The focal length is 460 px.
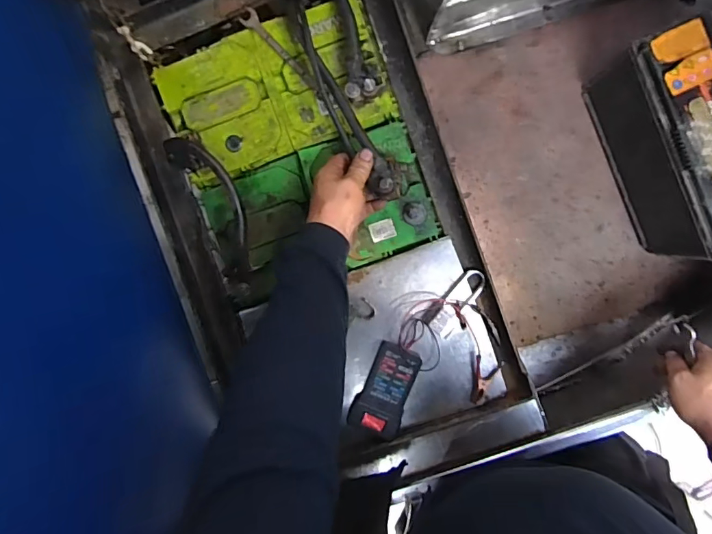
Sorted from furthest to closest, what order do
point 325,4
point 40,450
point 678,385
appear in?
point 325,4 > point 678,385 > point 40,450

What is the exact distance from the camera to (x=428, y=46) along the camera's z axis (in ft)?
2.509

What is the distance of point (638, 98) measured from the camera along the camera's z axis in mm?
572

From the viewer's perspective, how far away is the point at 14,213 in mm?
439

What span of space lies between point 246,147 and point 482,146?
38.2cm

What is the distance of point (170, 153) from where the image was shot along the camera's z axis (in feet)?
1.932

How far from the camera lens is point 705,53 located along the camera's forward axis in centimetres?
52.0

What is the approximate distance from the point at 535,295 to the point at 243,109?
1.778 feet

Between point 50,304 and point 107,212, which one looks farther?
point 107,212

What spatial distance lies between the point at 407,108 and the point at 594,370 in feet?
1.756

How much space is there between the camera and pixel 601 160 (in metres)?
0.711

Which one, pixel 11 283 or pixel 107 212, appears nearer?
pixel 11 283

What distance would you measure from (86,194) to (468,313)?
458mm

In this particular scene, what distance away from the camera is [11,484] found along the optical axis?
0.393m

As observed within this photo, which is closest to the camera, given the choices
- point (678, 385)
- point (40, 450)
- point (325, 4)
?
point (40, 450)

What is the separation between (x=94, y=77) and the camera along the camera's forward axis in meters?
0.533

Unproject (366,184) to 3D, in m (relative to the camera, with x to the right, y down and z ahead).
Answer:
(0.015, -0.100, 0.559)

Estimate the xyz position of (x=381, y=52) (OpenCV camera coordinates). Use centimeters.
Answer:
(3.5, -27.9, 60.0)

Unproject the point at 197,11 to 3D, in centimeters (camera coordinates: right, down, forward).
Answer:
(-20.4, -33.2, 61.8)

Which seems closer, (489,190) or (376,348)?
(376,348)

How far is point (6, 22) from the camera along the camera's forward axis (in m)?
0.442

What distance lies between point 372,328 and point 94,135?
1.269 ft

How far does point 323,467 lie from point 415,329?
0.281 metres
